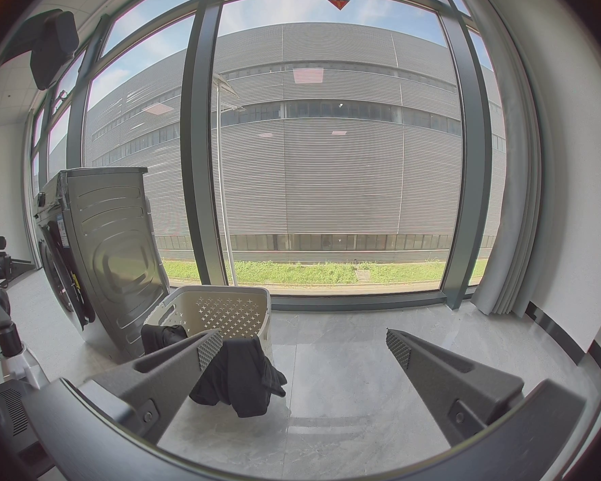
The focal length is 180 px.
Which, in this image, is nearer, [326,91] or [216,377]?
[216,377]

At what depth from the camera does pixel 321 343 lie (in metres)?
0.740

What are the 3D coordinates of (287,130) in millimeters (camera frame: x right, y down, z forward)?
(-58, -510, 739)

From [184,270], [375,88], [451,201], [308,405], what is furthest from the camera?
[184,270]

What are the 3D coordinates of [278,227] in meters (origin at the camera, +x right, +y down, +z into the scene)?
(-0.112, -0.066, 0.890)

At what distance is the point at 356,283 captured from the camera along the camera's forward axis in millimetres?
975

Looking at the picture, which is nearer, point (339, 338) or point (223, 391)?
point (223, 391)

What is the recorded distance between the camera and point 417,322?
794mm

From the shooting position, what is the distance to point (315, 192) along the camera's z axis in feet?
2.719

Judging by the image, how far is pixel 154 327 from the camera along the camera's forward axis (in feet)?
1.178

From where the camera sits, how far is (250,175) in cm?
81.4

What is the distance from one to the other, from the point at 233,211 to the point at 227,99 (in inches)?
22.50

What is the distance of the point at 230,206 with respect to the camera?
0.867 m

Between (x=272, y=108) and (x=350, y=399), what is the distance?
1231mm

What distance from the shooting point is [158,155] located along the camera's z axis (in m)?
0.791

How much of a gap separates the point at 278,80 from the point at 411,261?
1180 millimetres

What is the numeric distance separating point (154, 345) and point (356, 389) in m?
0.666
